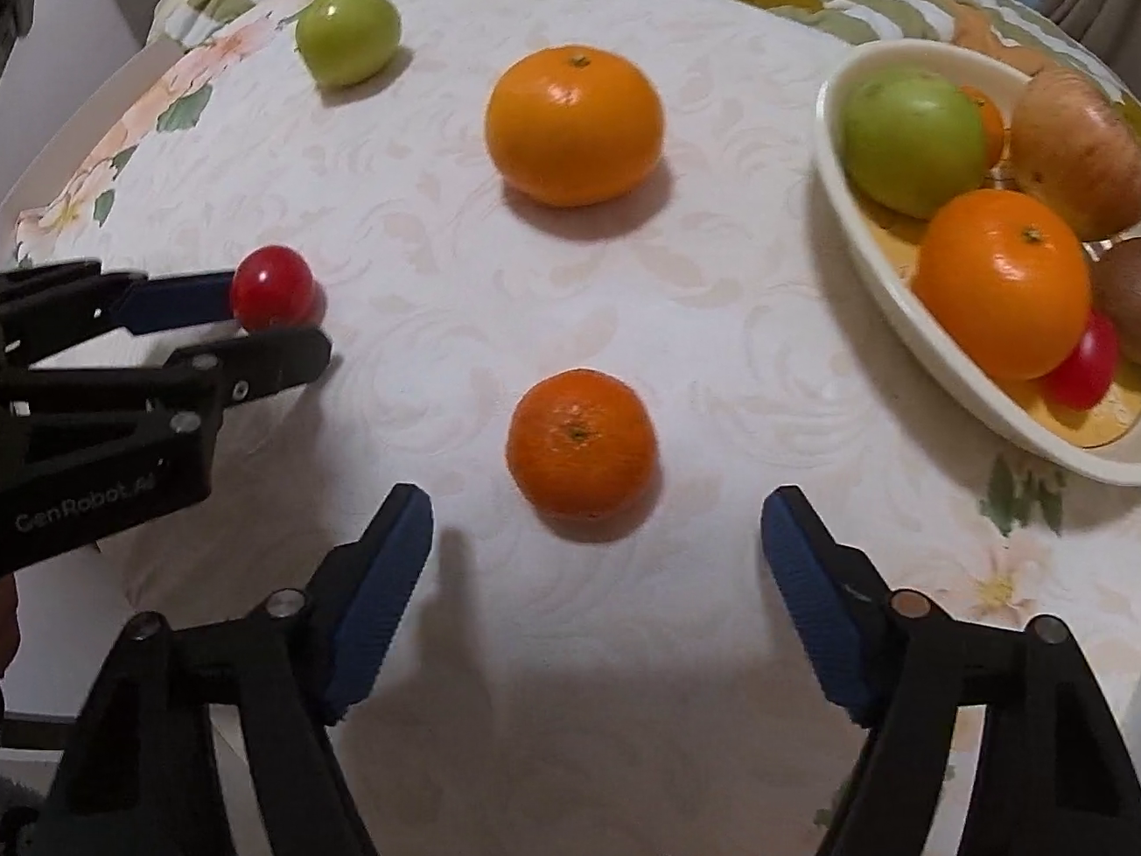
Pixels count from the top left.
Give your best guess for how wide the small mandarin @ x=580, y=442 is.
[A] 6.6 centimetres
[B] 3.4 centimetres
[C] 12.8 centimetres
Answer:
B
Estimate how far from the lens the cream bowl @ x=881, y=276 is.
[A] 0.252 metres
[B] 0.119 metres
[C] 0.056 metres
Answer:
B
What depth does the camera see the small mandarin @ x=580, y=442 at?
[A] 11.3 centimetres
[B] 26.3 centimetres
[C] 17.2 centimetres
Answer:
A
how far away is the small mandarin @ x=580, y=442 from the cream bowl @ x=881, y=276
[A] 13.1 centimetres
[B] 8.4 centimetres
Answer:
B
